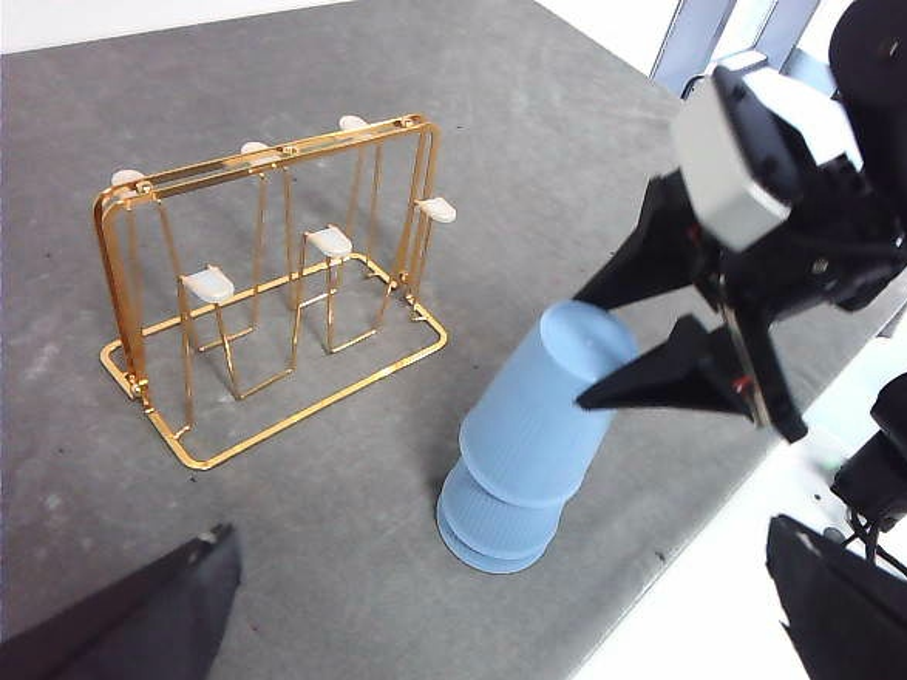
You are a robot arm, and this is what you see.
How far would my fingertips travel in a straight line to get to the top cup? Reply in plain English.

The gap between the jaw tips and the top cup is about 24 centimetres.

